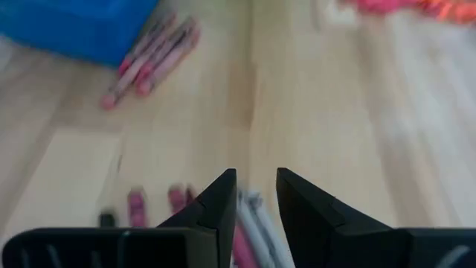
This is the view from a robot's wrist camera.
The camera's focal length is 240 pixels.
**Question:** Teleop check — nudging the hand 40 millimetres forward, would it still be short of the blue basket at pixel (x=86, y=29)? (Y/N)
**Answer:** Y

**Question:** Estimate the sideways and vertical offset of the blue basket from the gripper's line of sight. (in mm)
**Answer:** left: 111; up: 66

